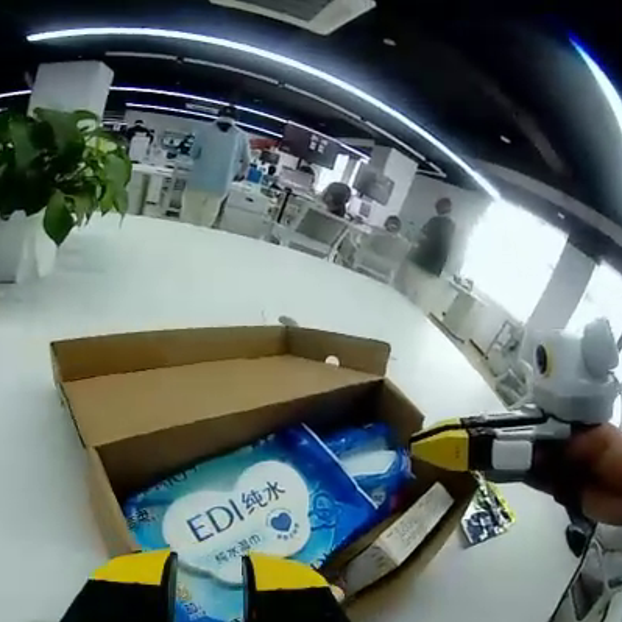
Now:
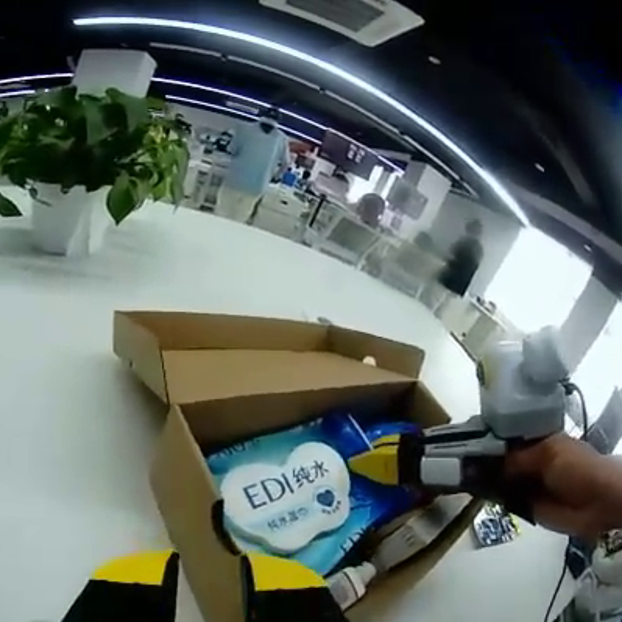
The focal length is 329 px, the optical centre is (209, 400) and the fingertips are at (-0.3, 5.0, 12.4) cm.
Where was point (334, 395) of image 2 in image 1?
[285, 407]
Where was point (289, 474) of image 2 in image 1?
[237, 500]
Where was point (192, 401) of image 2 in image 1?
[110, 441]
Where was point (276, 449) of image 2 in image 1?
[223, 474]
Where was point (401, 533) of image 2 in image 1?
[371, 552]
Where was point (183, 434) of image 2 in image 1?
[101, 476]
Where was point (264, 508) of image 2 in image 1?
[210, 540]
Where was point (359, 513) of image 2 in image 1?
[321, 535]
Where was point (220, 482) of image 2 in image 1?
[163, 517]
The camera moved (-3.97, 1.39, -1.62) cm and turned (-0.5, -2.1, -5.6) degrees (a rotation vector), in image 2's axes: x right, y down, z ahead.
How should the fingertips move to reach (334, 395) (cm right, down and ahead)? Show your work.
Match in image 1: (285, 407)
Lens distortion: too large to triangulate
Depth ≈ 25.7 cm
Right of the camera ≈ 10.2 cm
Down from the camera ≈ -0.4 cm
Offset = (right, down, depth) - fingertips = (10.2, -0.4, 25.7) - (-0.3, 5.0, 12.4) = (10.5, -5.4, 13.3) cm
Would the fingertips close on that exact spot? no
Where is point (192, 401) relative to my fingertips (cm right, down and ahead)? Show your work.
Match in image 1: (110, 441)
Lens distortion: small
Corrected for the turn = (110, 441) rotated by (0.5, 2.1, 5.6) degrees = (120, 429)
Parallax in x = 120 - 192 = -72 px
Pixels from centre = 120 - 209 = -89 px
Depth = (focal length * move right - pixels from centre * move ahead) / parallax = (329 * (-3.97) - (-89) * (-1.62)) / (-72) = (-1306.13 - 144.18) / (-72) = -1450.31 / (-72) = 20.1 cm
Right of the camera = (x - centre x) * depth / focal length = (192 - 209) * 20.1 / 329 = -1.0 cm
Down from the camera = (y - centre y) * depth / focal length = (401 - 400) * 20.1 / 329 = 0.1 cm
Offset = (right, down, depth) - fingertips = (-1.0, 0.1, 20.1) - (-0.3, 5.0, 12.4) = (-0.7, -4.9, 7.7) cm
Would the fingertips close on that exact spot? no
